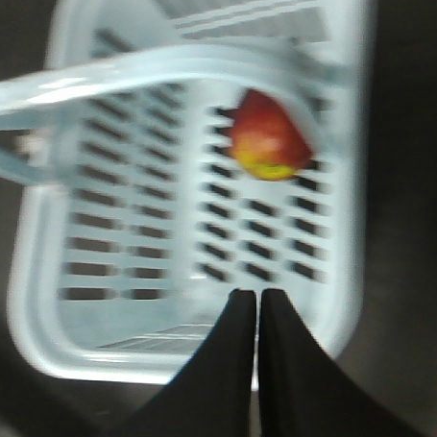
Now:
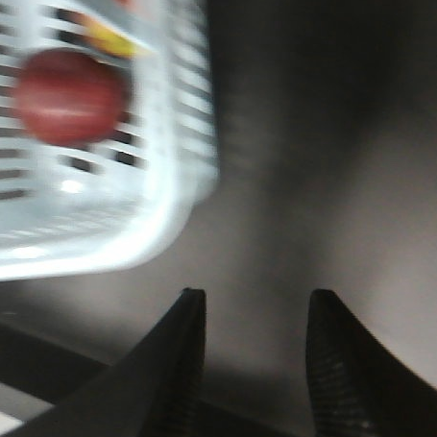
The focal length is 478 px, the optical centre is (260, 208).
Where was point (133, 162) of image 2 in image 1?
[268, 277]
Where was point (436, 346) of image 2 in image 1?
out of view
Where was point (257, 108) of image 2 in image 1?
[406, 238]
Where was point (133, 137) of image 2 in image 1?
[271, 252]
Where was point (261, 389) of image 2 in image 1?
out of view
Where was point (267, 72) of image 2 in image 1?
[420, 203]
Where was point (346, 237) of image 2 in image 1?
out of view
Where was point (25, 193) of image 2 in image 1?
[159, 293]
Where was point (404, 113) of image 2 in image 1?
out of view
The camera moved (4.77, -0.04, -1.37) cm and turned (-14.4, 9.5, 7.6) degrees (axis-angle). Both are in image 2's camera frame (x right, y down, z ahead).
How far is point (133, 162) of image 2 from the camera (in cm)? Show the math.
Same point in image 1: (268, 277)
Lens distortion: small
With the camera's turn undone = (268, 277) rotated by (14.4, -9.5, -7.6) degrees = (189, 160)
Parallax in x = 189 − 133 = 56 px
Pixels from centre = 189 − 260 = -71 px
Depth = (focal length × move right − pixels from centre × move ahead) / parallax = (478 × 4.77 − (-71) × (-1.37)) / 56 = (2280.06 − 97.27) / 56 = 2182.79 / 56 = 39.0 cm
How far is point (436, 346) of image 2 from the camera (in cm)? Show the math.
Same point in image 1: out of view, so can't triangulate
Depth ≈ 37.4 cm
